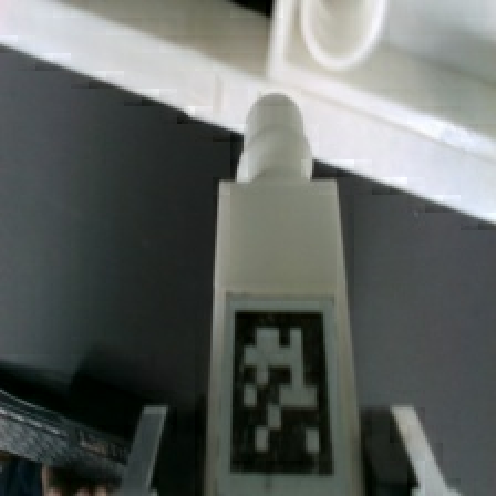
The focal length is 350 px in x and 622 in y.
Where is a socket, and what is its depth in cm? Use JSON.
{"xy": [333, 27], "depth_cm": 15.4}
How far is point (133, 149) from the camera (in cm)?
22.9
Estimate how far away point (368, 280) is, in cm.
25.7
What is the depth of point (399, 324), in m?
0.275
